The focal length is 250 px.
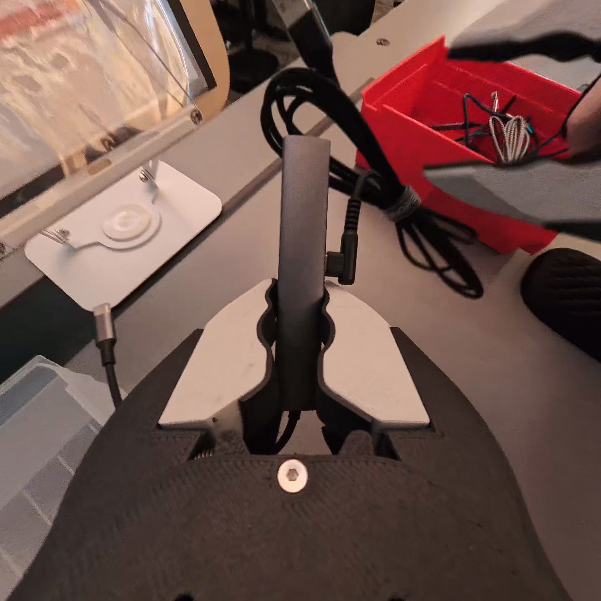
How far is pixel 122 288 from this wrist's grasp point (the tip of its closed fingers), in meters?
0.28

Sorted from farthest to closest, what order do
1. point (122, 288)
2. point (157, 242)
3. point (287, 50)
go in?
point (287, 50) → point (157, 242) → point (122, 288)

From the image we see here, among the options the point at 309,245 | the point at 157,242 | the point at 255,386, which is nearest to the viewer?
the point at 255,386

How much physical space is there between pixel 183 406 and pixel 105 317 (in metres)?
0.13

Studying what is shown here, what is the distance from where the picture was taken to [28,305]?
303mm

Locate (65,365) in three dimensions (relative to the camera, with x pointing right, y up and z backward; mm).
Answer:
(-259, -72, -278)

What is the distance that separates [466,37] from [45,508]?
0.43 meters

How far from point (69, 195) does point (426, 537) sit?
0.27m

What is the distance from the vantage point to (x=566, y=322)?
30.3cm

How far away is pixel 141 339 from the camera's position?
11.51 inches

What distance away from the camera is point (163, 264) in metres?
0.33

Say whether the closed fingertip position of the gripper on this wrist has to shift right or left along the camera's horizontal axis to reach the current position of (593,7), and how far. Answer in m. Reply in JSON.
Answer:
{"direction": "right", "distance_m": 0.092}

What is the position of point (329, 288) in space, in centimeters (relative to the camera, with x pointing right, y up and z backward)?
(1.4, 0.6, -11.8)

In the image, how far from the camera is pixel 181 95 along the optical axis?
0.763ft

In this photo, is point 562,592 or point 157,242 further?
point 157,242

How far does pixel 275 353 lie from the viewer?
0.374 feet

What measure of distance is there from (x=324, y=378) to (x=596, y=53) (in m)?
0.14

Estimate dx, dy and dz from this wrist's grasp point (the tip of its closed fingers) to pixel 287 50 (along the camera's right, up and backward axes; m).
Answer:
(-0.094, 1.846, -1.726)

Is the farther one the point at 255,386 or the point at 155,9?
the point at 155,9

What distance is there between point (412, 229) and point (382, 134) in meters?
0.23

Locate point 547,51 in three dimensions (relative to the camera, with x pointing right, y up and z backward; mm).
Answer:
(90, 91, -92)

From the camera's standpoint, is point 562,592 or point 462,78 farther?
point 462,78

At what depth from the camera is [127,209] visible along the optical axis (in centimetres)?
35.1

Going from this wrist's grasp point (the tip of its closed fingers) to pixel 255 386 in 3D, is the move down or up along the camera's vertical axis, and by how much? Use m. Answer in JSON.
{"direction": "down", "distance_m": 0.034}

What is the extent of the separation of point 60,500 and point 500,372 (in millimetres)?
467

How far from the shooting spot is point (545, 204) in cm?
10.5

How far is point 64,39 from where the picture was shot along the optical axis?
17.2cm
